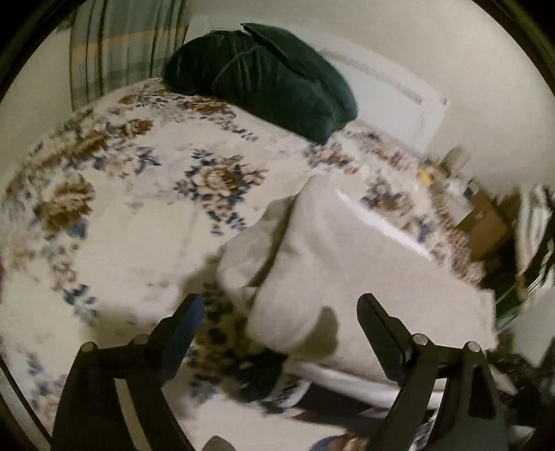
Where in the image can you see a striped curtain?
(121, 49)

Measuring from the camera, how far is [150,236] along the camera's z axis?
11.39 inches

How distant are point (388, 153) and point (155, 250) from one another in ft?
3.092

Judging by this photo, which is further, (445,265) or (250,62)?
(250,62)

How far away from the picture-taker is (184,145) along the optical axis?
1.440ft

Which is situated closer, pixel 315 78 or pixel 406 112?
pixel 315 78

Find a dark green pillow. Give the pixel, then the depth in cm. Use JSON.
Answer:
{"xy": [264, 76], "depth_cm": 55.8}

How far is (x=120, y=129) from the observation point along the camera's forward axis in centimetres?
41.4

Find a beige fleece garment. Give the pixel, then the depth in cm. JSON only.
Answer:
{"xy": [347, 271], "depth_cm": 15.2}

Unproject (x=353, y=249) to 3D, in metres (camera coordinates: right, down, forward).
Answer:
(0.060, 0.011, 0.164)

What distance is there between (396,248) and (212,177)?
1.155ft

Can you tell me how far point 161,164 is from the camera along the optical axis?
383 mm

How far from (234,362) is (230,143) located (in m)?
0.472

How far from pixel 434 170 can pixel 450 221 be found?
0.577 meters

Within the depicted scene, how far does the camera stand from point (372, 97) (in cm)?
89.8

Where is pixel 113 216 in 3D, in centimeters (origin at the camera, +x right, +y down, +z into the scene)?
(-28.1, -3.3, 28.4)

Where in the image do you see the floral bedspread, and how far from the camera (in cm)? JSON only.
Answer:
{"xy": [121, 215], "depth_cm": 29.1}

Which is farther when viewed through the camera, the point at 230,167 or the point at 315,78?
the point at 315,78

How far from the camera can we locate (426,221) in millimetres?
550

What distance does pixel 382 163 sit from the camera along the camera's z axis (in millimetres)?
708

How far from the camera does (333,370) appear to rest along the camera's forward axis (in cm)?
11.5
